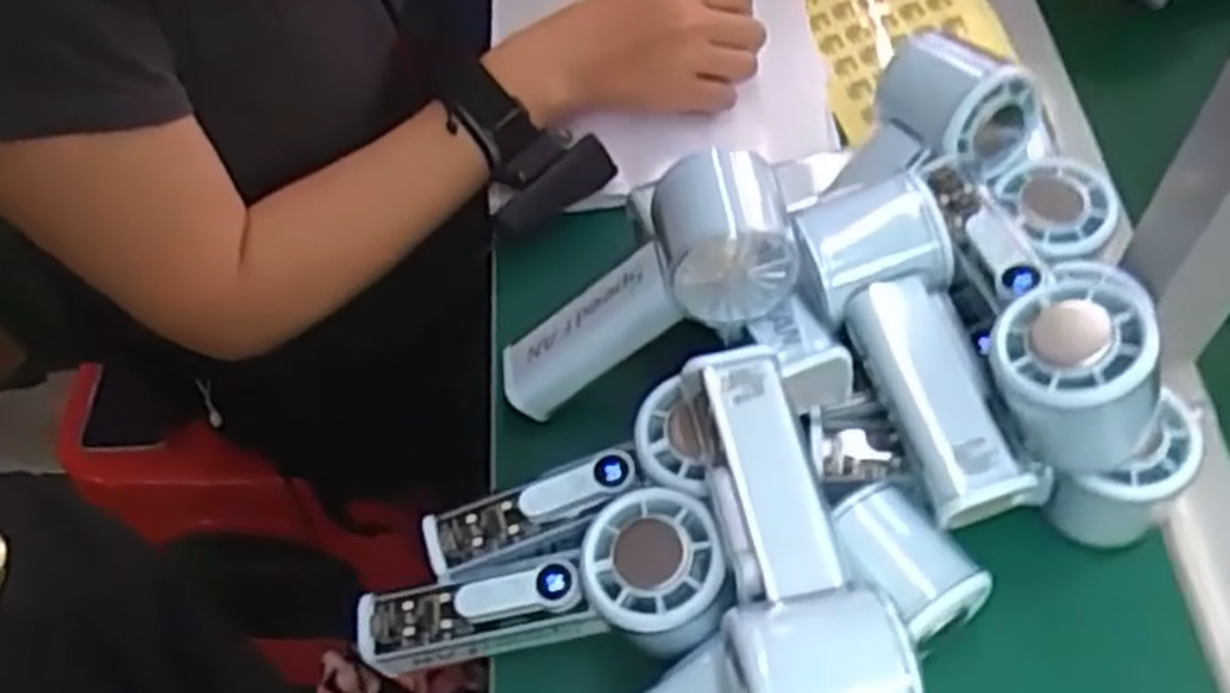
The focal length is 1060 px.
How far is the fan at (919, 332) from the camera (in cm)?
44.7
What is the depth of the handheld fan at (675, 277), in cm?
47.8
